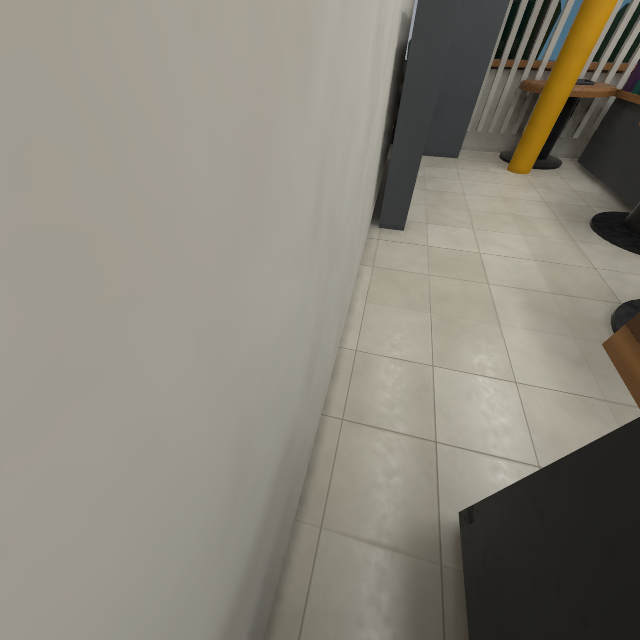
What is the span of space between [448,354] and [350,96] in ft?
4.21

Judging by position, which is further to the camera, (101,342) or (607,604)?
(607,604)

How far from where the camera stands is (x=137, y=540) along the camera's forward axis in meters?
0.18

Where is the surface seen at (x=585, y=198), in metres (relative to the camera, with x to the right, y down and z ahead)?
(2.812, -1.287, 2.946)

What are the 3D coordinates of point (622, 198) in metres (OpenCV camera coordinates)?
(3.103, -1.246, 2.853)

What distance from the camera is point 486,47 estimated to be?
10.048ft

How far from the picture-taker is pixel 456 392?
1.34 metres

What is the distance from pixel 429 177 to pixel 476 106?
1.42 m

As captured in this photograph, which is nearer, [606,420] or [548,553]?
[548,553]

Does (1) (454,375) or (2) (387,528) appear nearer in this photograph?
(2) (387,528)

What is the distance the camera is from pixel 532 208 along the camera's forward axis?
276.4 centimetres

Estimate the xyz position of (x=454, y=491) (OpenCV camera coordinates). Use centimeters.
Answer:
(50.8, 64.8, 105.1)

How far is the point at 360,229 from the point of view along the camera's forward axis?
1539 millimetres

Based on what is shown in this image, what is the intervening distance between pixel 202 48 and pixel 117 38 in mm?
63

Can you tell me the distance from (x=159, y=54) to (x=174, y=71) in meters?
0.01

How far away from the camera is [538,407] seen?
1.29m

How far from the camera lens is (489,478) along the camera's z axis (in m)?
1.08

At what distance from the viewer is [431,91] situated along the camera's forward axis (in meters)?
1.75

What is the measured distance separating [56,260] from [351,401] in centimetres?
128.7

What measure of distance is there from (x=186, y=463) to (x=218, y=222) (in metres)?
0.19

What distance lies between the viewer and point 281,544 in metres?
0.80

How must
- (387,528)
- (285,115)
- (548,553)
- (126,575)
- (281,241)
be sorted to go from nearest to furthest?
(126,575), (285,115), (281,241), (548,553), (387,528)

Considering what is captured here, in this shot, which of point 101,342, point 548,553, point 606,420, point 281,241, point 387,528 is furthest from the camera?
point 606,420
